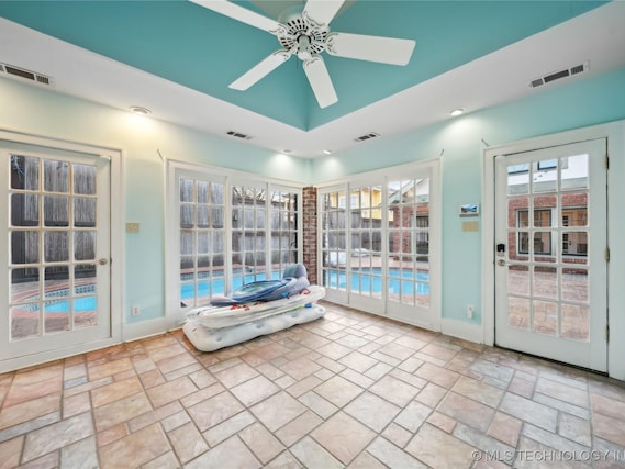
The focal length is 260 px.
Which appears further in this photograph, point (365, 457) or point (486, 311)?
point (486, 311)

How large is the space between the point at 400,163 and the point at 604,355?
2.87 m

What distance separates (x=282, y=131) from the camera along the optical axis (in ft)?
12.0

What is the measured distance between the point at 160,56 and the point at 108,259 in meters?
2.21

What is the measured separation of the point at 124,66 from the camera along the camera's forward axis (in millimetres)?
2325

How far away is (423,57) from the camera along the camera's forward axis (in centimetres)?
243

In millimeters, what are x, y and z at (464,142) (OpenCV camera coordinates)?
(1819, -1102, 3063)

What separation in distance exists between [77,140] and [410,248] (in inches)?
161

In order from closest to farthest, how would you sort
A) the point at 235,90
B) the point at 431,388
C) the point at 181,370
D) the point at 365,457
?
1. the point at 365,457
2. the point at 431,388
3. the point at 181,370
4. the point at 235,90

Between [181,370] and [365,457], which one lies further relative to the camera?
[181,370]

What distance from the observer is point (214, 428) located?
171cm

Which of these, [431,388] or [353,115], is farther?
[353,115]

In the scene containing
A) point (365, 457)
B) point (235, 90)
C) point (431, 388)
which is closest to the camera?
point (365, 457)

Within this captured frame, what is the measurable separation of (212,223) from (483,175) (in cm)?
354

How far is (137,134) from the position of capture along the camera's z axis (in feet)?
10.6

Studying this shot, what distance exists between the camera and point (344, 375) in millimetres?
2308

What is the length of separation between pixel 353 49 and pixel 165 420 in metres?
2.98

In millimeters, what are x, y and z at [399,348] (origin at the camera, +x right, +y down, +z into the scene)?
(949, 1241, 2807)

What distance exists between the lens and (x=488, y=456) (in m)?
1.45

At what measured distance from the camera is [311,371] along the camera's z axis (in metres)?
2.37

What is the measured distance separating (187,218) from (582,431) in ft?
13.9

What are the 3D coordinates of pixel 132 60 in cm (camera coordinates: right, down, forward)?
(-157, -152, 234)

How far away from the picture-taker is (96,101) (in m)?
2.92
